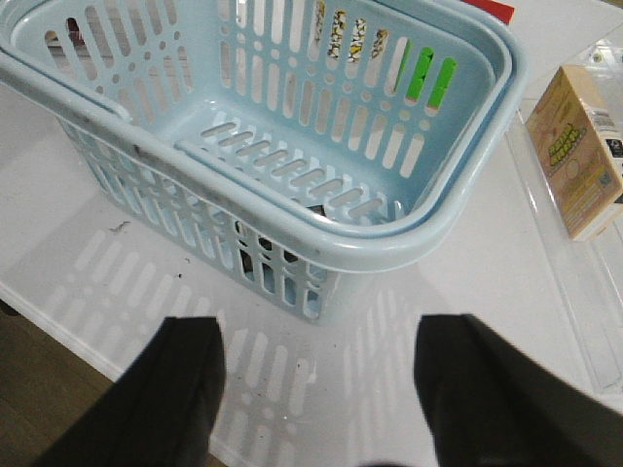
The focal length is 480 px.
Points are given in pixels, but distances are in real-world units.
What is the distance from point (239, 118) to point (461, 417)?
1.527 feet

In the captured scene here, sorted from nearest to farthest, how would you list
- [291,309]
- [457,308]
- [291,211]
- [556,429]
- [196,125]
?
[556,429]
[291,211]
[291,309]
[457,308]
[196,125]

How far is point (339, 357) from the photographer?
1.256ft

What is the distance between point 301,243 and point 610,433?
0.550 ft

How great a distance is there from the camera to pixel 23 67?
0.277 m

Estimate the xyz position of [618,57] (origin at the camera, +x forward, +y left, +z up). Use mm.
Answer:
(475, -305, 162)

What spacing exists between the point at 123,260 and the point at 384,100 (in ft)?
0.858

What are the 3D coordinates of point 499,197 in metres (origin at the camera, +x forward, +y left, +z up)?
(0.489, -0.194, 0.026)

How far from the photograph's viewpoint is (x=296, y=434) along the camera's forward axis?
34.9 cm

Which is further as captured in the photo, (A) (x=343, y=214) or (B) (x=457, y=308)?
(A) (x=343, y=214)

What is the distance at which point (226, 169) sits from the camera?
9.52 inches

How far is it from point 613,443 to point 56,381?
123.8 centimetres

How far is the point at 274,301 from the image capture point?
1.293 ft

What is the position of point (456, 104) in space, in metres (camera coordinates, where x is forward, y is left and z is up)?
(0.368, -0.113, 0.090)

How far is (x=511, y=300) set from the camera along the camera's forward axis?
0.425 m

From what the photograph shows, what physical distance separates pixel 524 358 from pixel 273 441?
0.295 meters

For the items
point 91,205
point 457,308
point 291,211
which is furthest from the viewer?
point 91,205

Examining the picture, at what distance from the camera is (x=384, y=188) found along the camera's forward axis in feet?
1.543

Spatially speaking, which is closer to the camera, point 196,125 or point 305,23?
point 305,23

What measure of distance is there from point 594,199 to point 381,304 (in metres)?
0.209

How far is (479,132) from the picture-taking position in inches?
10.77

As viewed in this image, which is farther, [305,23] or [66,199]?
[66,199]

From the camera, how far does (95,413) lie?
80 millimetres
